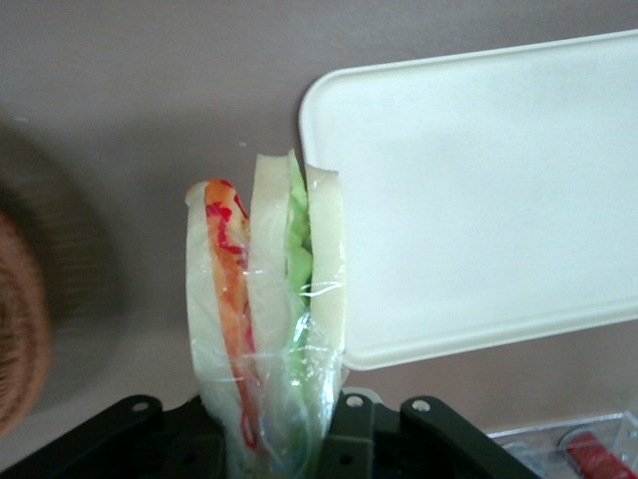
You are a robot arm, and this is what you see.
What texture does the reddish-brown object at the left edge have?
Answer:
A woven, wicker-like texture
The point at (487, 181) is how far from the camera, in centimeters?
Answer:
32.3
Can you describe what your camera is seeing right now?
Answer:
A black gripper is holding a plastic-wrapped sandwich beside a white rectangular tray on a grey-brown surface, with part of a woven reddish-brown object at the left and a clear container at the bottom right.
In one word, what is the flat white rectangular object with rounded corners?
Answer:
Tray
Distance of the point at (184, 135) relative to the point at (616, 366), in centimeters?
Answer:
50.7
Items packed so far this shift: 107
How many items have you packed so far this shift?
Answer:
I have packed 107 items so far this shift.
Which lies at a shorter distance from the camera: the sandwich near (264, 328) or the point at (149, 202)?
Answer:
sandwich near (264, 328)
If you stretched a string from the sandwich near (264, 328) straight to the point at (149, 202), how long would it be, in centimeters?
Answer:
22.9
